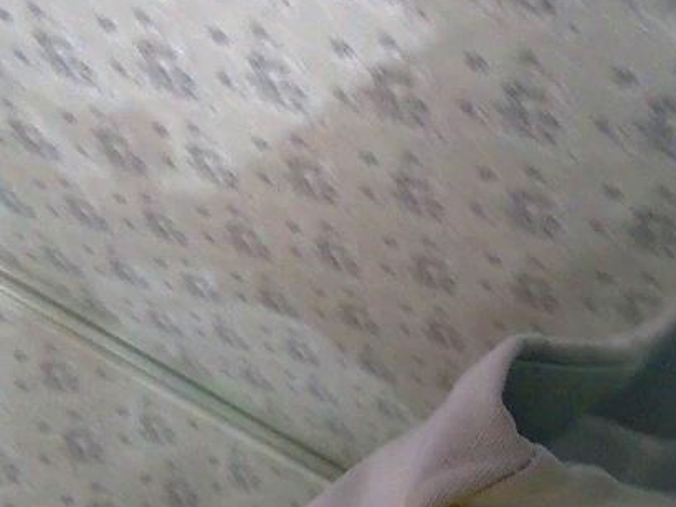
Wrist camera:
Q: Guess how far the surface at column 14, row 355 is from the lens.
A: 773 millimeters
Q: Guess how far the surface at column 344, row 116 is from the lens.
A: 459 millimeters
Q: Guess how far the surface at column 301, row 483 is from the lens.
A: 885 millimeters
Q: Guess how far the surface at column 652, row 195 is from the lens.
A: 411 millimeters
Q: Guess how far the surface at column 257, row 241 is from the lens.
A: 601 millimeters
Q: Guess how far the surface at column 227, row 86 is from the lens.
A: 479 millimeters
